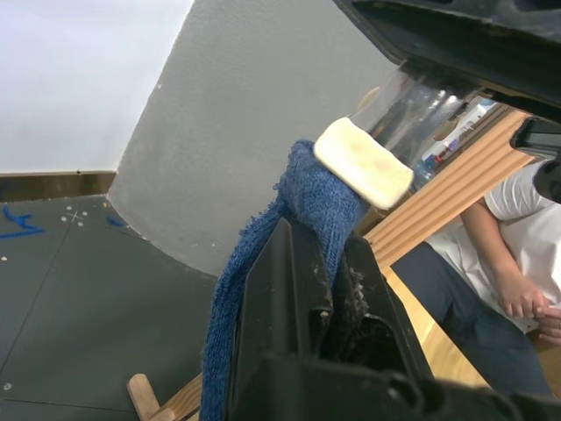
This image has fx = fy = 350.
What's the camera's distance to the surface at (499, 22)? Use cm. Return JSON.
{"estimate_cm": 6.1}
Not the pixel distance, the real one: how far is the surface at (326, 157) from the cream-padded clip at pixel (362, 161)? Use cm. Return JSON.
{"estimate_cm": 0.8}
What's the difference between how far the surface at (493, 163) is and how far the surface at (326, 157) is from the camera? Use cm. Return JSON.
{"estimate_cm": 25.0}
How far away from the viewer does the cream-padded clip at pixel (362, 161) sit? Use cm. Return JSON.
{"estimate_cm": 7.4}
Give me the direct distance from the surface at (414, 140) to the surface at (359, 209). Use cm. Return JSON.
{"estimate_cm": 1.9}
